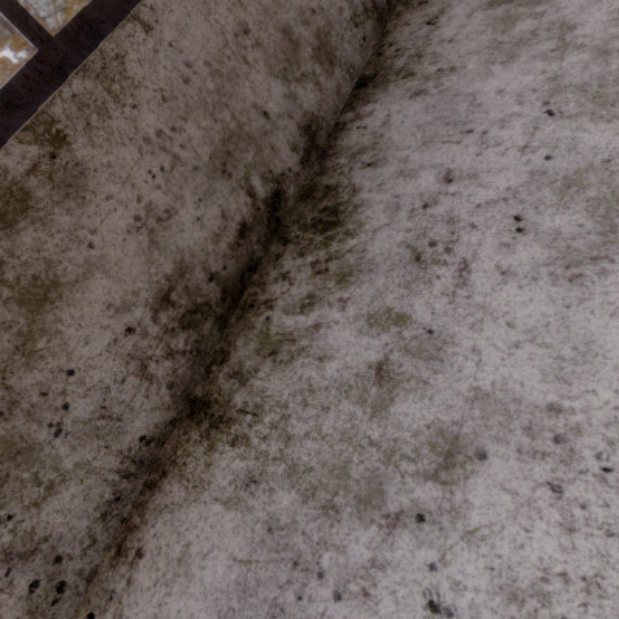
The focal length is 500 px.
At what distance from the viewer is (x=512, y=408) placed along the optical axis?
106cm

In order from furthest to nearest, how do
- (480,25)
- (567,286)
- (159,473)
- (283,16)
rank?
(480,25) > (283,16) > (159,473) > (567,286)

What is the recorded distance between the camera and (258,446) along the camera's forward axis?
1375mm

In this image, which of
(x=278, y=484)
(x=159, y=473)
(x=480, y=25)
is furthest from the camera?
(x=480, y=25)

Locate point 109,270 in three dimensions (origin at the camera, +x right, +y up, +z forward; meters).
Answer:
(-0.52, 0.11, 1.35)

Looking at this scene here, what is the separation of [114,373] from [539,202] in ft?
4.03

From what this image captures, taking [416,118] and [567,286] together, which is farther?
[416,118]

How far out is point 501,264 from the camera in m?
1.24

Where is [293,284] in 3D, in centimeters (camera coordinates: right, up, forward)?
(-4, 9, 162)

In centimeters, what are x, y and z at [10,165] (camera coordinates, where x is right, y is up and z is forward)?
(-66, 33, 114)

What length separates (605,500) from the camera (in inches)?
35.3

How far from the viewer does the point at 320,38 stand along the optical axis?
1.86 meters

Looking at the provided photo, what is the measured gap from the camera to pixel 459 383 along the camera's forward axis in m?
1.15

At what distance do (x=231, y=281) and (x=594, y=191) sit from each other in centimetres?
112

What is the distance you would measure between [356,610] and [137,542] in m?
0.66

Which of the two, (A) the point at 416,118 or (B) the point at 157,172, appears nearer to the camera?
(B) the point at 157,172

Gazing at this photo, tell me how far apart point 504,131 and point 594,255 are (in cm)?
56

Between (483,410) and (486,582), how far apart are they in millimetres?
314

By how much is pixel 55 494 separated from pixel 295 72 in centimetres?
151

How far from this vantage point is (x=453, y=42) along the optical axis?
6.07 ft

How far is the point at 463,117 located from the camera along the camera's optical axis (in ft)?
5.24

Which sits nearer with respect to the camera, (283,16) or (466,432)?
(466,432)

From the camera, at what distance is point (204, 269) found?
5.20 feet
